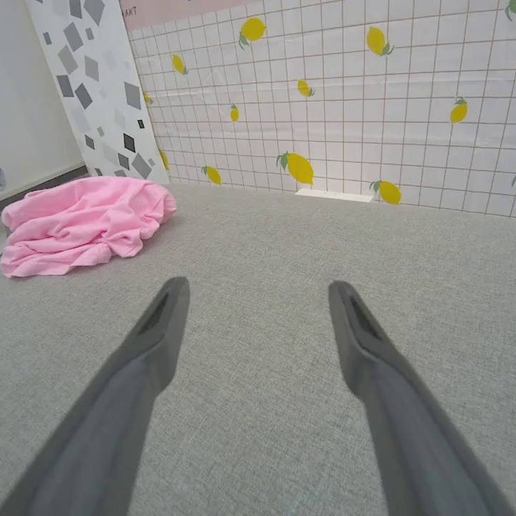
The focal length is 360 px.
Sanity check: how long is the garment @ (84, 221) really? Maybe 196 millimetres.
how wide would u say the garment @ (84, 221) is Something like 97 millimetres.
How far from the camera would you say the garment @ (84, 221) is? The garment @ (84, 221) sits about 381 millimetres away.
